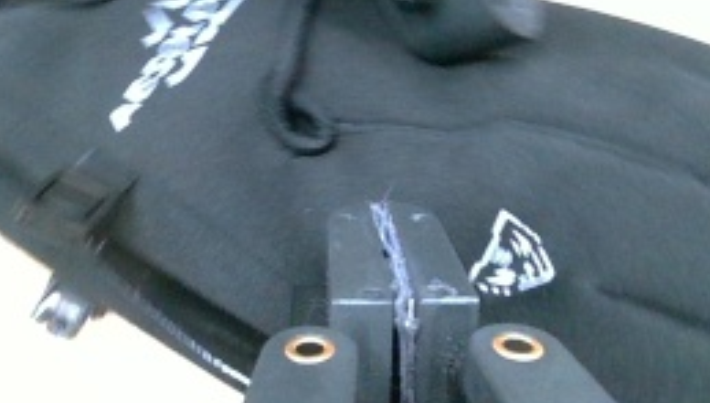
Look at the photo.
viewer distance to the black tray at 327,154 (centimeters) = not in view
